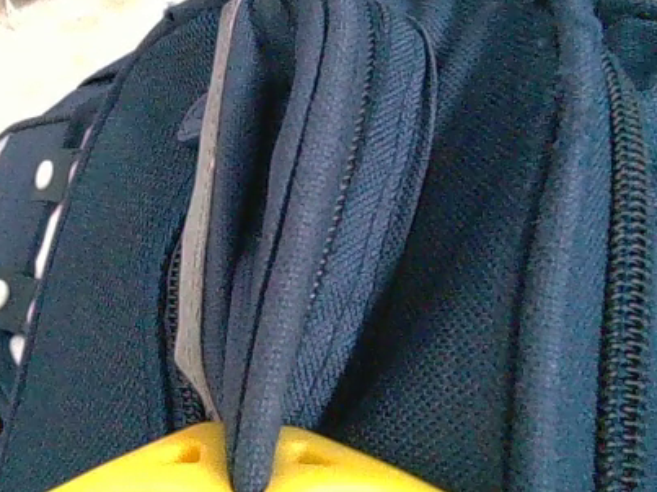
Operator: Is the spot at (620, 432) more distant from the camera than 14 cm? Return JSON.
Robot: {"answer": false}
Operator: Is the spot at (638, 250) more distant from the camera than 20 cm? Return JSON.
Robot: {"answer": false}
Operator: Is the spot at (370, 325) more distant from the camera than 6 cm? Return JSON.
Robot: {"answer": true}
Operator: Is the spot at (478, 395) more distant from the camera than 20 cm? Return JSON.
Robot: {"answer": false}
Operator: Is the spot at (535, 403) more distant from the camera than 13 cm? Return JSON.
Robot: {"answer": false}
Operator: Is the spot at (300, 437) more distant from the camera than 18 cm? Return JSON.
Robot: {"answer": false}
